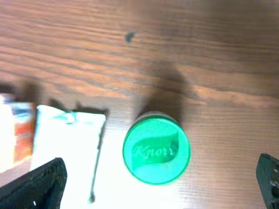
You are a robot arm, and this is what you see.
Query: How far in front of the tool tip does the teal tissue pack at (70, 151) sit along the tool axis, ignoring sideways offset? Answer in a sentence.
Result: The along-axis distance from the fingertips to the teal tissue pack at (70, 151) works out to 12 cm.
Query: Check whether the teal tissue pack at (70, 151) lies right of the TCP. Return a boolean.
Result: False
